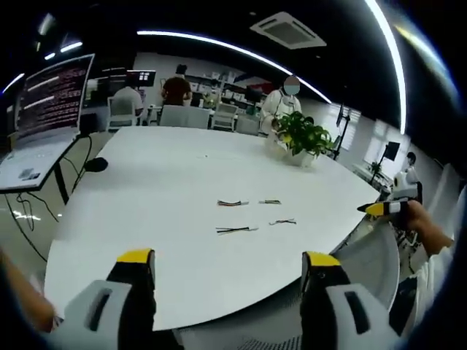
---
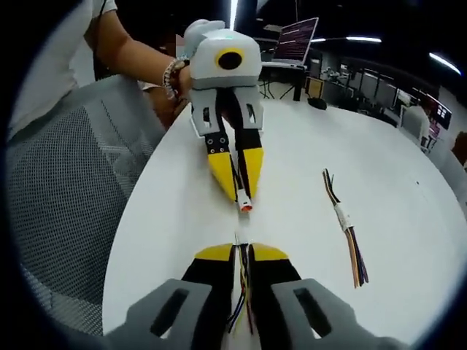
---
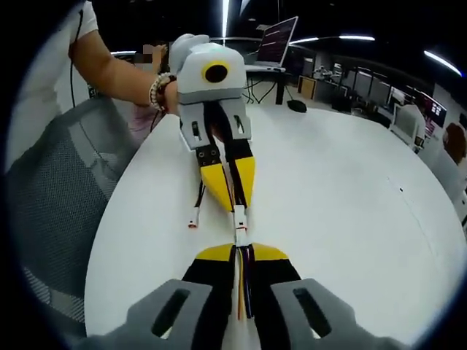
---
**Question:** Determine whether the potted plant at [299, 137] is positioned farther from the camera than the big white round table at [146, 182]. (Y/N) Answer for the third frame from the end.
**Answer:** Y

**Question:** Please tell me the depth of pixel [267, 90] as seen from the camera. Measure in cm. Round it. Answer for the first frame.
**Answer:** Looks like 542 centimetres.

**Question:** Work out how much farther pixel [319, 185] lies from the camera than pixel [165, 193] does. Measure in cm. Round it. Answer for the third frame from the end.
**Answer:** Pixel [319, 185] is 33 centimetres farther back.

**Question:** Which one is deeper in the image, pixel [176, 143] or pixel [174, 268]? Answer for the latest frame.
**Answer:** Looks like pixel [176, 143].

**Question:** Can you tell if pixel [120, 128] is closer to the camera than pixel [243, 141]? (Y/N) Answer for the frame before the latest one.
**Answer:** N

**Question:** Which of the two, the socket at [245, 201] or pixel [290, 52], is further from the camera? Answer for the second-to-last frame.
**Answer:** Farther: pixel [290, 52]

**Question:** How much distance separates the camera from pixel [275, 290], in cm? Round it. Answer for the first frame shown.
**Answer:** Close to 22 centimetres.

